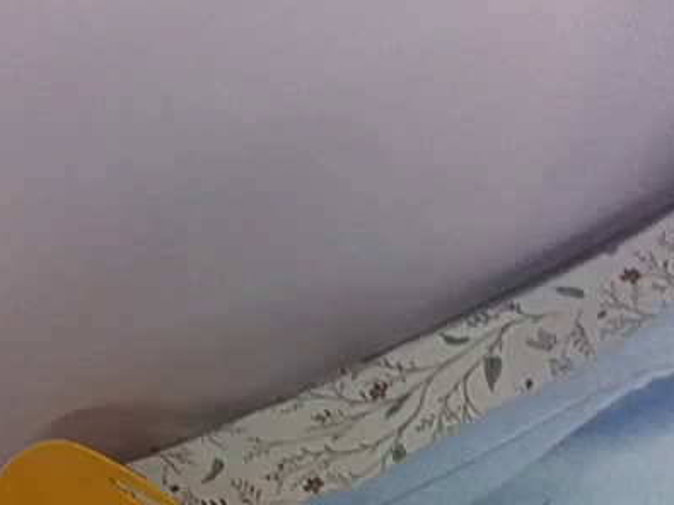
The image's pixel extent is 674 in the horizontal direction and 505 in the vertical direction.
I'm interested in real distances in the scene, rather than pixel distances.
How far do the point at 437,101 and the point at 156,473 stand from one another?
0.381 metres

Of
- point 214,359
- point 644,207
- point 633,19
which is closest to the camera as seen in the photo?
point 633,19

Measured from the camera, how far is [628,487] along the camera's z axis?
0.663 ft

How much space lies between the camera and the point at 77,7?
27.1 cm

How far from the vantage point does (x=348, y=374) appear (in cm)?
48.7

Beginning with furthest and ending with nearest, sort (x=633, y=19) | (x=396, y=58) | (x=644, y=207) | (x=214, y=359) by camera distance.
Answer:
(x=644, y=207)
(x=214, y=359)
(x=633, y=19)
(x=396, y=58)

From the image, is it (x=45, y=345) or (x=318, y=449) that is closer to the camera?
(x=45, y=345)

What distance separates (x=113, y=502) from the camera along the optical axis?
406 mm

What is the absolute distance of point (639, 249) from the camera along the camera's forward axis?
1.556 ft

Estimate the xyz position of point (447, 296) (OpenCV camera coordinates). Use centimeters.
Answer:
(9.4, 3.6, 48.5)

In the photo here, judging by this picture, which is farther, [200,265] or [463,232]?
[463,232]

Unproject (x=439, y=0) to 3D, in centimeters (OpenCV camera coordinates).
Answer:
(6.5, -15.2, 33.0)

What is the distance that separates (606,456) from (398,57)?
25.3 cm

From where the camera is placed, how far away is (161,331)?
0.422 m

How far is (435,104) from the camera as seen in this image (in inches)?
14.69

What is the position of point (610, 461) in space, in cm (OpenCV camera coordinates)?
(10.8, 8.0, 20.1)

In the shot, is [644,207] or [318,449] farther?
[644,207]

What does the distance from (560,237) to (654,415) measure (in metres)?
0.294

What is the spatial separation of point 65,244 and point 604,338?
405 mm

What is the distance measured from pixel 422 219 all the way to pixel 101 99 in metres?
0.239

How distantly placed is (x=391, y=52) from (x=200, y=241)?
0.578 ft

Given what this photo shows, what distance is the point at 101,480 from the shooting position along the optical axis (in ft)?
1.242

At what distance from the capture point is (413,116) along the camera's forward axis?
1.228 ft
